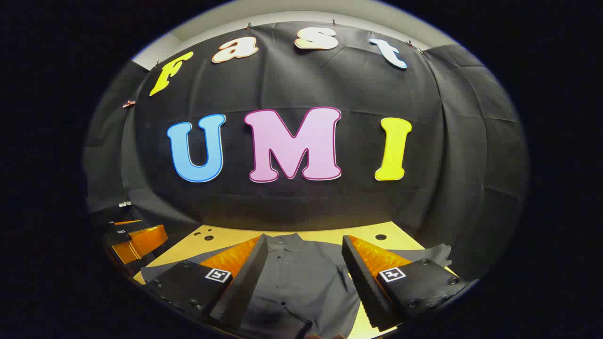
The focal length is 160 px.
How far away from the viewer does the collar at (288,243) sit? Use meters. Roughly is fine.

Approximately 0.65 m.

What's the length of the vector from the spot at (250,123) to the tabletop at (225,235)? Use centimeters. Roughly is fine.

Approximately 62 cm.

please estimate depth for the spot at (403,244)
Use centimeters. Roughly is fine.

Approximately 52 cm.

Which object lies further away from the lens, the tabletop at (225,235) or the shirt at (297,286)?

The tabletop.

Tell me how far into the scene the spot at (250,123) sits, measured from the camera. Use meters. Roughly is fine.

Approximately 0.54 m.

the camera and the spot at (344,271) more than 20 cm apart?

Yes.

